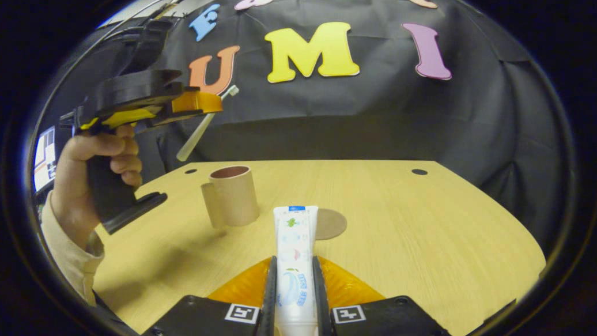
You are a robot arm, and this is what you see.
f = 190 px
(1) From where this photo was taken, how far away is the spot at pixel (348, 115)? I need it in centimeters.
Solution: That's 61.4 centimetres.
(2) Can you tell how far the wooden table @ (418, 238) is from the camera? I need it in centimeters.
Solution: Around 22.5 centimetres.
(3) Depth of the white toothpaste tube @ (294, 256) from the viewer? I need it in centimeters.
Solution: I'd say 12.1 centimetres.
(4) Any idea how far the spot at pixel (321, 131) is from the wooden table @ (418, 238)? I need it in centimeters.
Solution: That's roughly 52.6 centimetres.
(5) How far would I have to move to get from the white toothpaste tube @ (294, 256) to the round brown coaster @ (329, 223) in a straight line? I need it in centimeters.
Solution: Approximately 19.3 centimetres.
